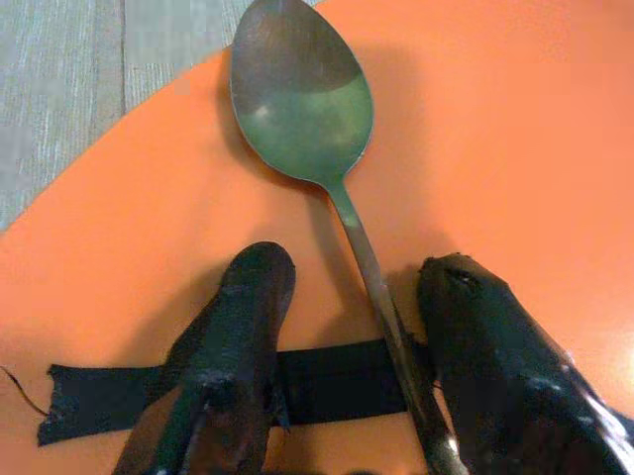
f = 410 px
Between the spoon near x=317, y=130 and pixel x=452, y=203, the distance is 4.3cm.
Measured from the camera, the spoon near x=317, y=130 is 10.8cm away.
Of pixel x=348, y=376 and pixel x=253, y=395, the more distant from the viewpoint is pixel x=348, y=376.
